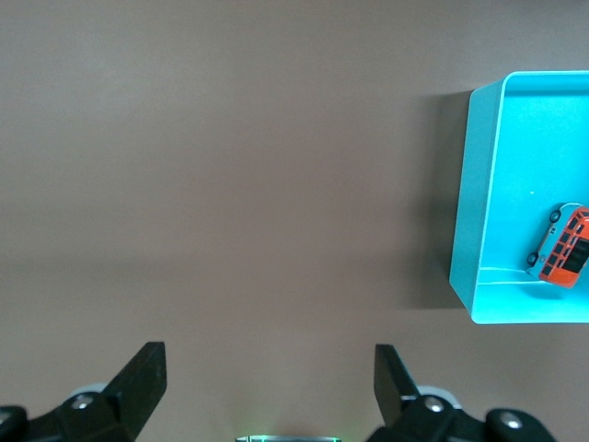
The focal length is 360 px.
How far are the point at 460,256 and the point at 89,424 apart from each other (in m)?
0.527

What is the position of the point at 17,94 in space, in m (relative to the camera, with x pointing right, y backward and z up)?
(-0.396, -0.500, 0.181)

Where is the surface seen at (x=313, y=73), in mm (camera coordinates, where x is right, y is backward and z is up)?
(23, -492, 207)

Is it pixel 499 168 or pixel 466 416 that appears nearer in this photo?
pixel 466 416

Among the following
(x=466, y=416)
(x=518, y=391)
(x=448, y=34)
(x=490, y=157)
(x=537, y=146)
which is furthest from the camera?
(x=518, y=391)

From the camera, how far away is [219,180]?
1.747 ft

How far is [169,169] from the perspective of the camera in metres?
0.528

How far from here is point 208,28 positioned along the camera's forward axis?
0.477 metres

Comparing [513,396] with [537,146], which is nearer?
[537,146]

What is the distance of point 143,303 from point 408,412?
1.861ft

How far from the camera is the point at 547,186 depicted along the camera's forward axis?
21.01 inches

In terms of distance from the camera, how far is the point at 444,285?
0.578 metres

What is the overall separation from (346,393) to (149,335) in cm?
35.8

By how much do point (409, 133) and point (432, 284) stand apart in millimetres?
245

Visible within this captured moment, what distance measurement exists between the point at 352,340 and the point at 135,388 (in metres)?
0.525

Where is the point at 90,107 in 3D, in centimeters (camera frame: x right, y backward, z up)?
(-29.5, -50.5, 16.5)

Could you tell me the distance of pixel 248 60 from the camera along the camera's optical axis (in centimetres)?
48.8

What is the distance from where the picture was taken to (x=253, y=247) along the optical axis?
1.837 ft

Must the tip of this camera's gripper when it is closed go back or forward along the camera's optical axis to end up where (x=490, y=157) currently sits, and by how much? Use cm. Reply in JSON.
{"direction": "forward", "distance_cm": 27.0}

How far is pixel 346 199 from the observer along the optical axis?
21.24 inches

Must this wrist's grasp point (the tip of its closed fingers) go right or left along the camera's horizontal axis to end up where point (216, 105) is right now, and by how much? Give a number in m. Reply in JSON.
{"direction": "left", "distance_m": 0.103}

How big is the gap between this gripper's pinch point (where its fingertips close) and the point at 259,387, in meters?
0.522

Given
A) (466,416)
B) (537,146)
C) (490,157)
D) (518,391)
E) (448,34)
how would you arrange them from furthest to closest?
(518,391), (537,146), (448,34), (490,157), (466,416)

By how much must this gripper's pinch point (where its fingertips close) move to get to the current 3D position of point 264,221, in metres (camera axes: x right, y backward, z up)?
(-0.039, -0.385, 0.061)

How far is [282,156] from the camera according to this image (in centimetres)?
52.3

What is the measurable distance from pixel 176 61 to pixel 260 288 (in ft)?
1.177
